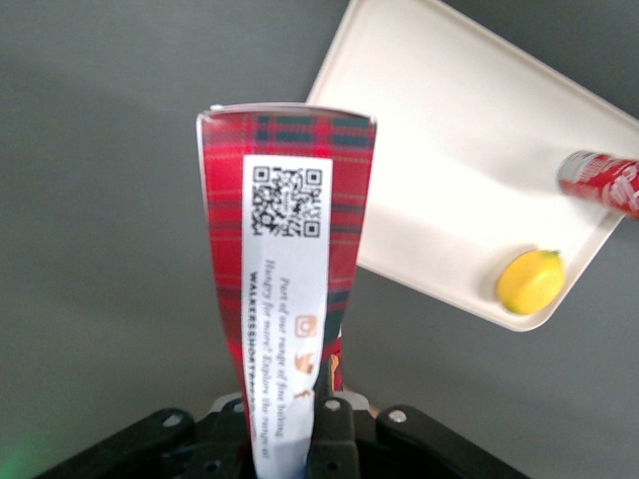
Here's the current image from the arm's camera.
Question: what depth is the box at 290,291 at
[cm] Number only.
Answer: 7.7

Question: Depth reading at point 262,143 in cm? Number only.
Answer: 7.2

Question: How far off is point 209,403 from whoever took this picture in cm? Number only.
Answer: 50.3

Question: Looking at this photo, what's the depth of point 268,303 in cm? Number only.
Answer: 7.8

